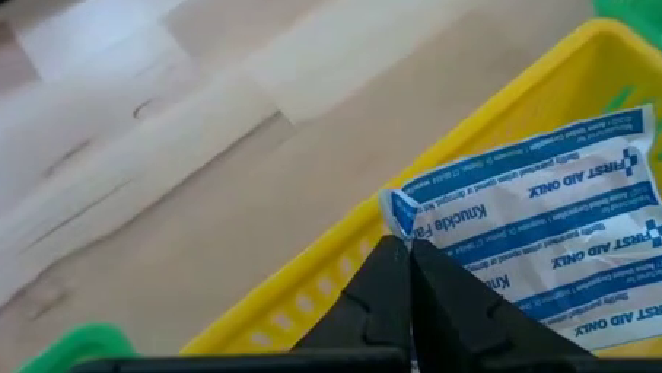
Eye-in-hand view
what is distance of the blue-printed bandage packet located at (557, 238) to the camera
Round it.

11cm

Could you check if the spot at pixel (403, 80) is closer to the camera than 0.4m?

yes

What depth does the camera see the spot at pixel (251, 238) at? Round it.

17cm

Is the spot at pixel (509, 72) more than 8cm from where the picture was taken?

yes

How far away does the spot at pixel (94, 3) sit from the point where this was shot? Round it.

22cm

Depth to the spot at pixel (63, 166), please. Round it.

19cm

